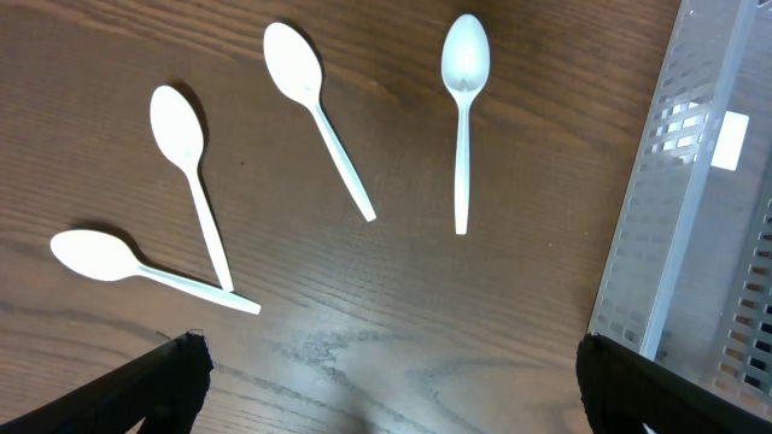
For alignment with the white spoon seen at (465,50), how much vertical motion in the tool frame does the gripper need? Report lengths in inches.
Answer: up 2 in
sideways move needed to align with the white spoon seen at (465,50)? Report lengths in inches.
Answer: right 2 in
